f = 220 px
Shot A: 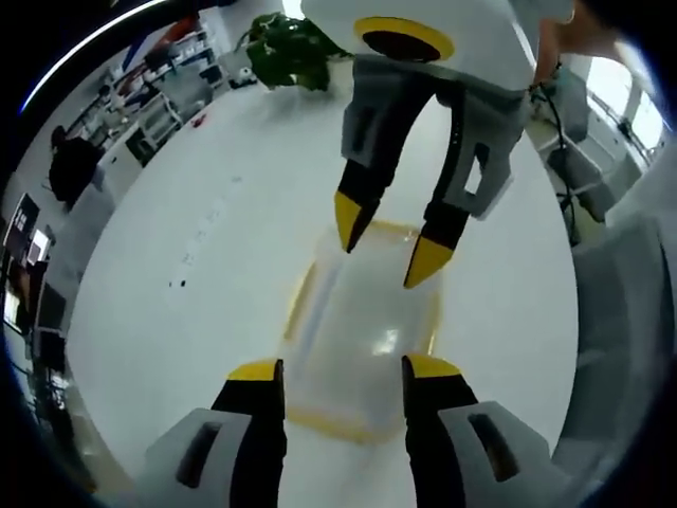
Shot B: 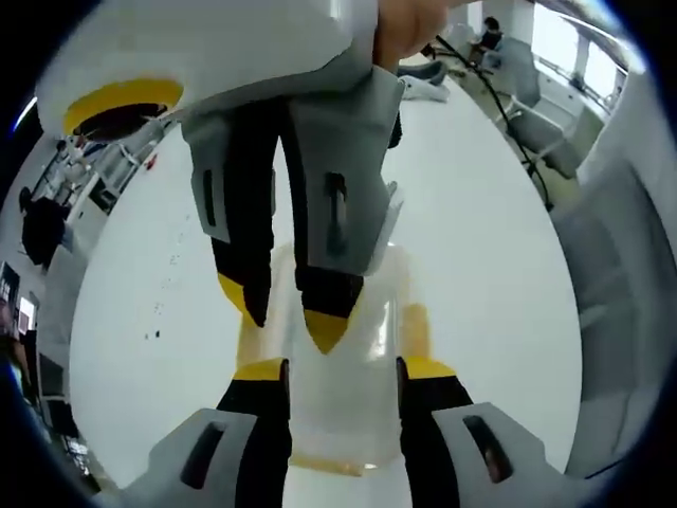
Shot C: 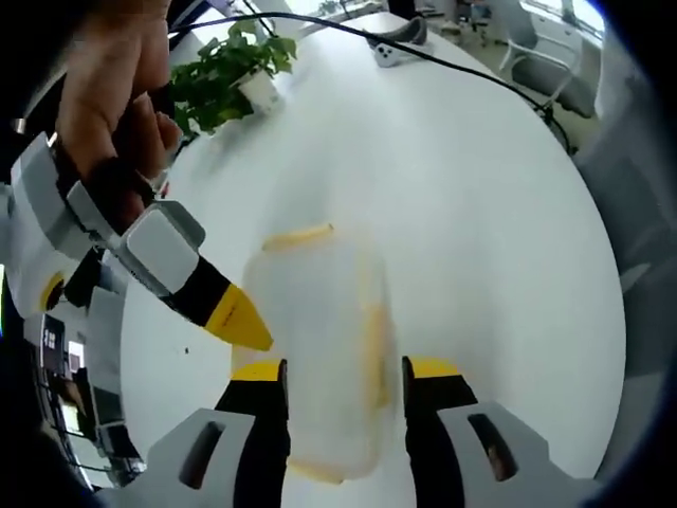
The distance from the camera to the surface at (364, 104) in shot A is 10.2 centimeters.
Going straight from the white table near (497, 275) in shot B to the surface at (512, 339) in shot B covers 7.6 centimeters.
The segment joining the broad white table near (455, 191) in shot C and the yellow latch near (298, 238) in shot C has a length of 18.4 centimeters.
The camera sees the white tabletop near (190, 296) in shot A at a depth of 26.5 centimeters.
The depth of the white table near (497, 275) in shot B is 21.4 centimeters.
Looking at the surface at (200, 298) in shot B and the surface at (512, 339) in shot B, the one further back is the surface at (200, 298) in shot B.
